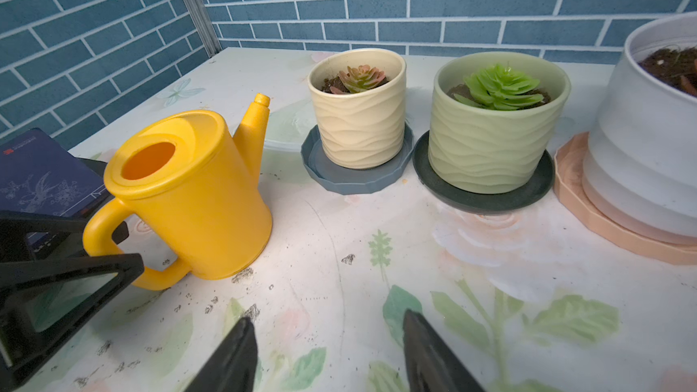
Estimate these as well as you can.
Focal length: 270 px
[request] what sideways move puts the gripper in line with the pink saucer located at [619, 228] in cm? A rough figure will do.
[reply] right 23 cm
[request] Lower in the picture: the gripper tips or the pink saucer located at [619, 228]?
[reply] the gripper tips
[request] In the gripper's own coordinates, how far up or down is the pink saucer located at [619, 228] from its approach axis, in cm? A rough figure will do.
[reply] down 5 cm
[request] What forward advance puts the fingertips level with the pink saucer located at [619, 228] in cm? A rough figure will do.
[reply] 11 cm
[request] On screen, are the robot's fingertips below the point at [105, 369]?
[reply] no
